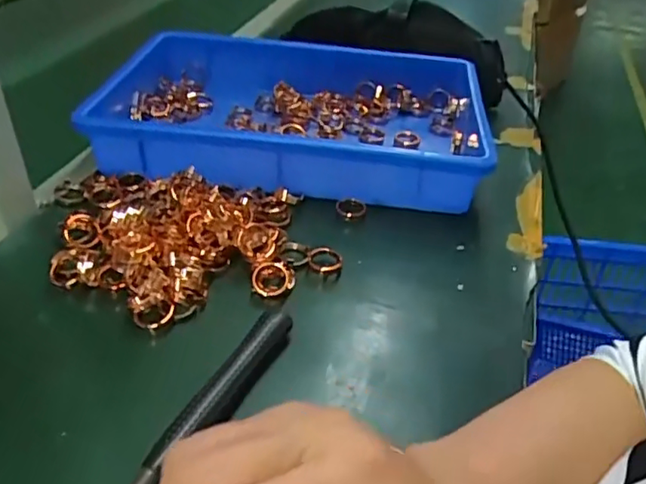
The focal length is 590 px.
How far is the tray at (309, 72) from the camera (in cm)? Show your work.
Edge pixels: (74, 109), (497, 160)
True size ≈ 44.4 cm
Size in pixels = √((497 − 74)² + (160 − 109)²) = 426 px
Depth = focal length × true size / size in pixels = 590 × 44.4 / 426 = 61.5 cm
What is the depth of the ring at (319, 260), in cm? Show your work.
Edge pixels: (307, 261), (342, 261)
True size ≈ 2.8 cm
Size in pixels = 342 − 307 = 35 px
Depth = focal length × true size / size in pixels = 590 × 2.8 / 35 = 47.2 cm
